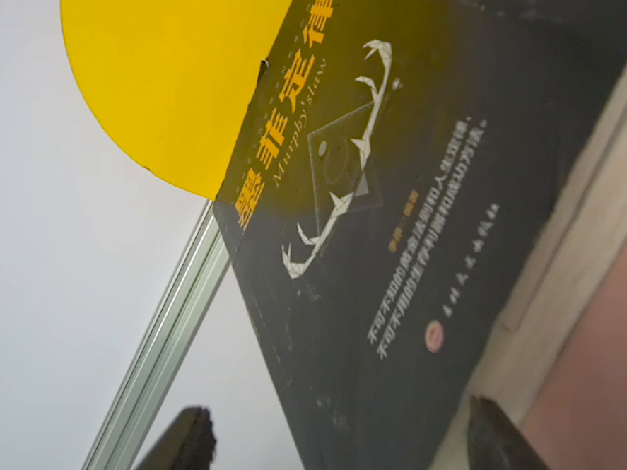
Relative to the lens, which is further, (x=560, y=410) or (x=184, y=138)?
(x=184, y=138)

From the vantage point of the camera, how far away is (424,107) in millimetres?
140

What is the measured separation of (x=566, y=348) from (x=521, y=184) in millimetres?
38

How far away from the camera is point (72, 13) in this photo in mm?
234

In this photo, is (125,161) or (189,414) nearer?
(189,414)

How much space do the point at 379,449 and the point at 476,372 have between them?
36 millimetres

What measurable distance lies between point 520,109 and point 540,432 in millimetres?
69

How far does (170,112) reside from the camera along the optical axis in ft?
0.895

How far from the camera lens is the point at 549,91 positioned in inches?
3.97

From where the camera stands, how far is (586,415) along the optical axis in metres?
0.106

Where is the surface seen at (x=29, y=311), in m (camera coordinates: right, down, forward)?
(-0.227, 0.053, 0.409)

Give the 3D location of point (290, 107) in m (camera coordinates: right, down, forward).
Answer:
(-0.011, -0.060, 0.232)

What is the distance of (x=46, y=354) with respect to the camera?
430mm

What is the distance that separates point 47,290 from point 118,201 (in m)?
0.089

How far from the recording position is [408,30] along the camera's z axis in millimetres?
156

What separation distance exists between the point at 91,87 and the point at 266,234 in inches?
4.95

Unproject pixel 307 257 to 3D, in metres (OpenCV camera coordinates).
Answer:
(-0.002, 0.007, 0.184)

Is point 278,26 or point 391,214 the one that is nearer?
point 391,214

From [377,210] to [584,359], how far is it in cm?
6.7

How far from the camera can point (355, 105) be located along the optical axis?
0.177 m

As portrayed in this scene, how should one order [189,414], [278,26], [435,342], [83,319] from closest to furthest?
1. [189,414]
2. [435,342]
3. [278,26]
4. [83,319]

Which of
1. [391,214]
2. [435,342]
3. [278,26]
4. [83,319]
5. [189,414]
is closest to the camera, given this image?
[189,414]

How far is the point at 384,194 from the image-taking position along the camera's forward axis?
14.9cm
